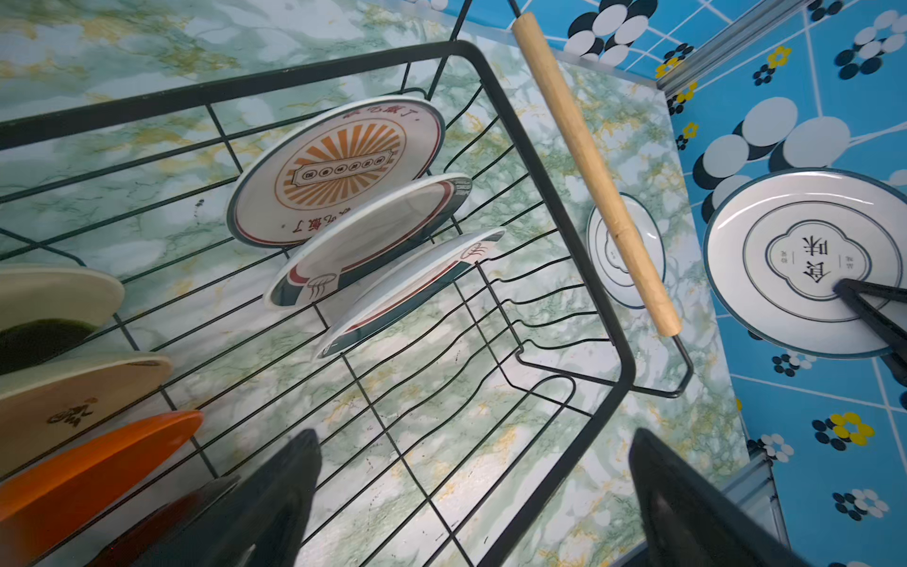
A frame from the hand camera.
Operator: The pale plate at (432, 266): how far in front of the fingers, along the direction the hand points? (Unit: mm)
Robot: 111 mm
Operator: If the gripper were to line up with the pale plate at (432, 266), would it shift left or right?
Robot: Left
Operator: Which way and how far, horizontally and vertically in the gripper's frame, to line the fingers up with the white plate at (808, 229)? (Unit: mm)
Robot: Right: 343 mm; down: 28 mm
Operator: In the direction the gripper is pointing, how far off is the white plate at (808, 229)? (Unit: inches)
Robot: 9.3 in
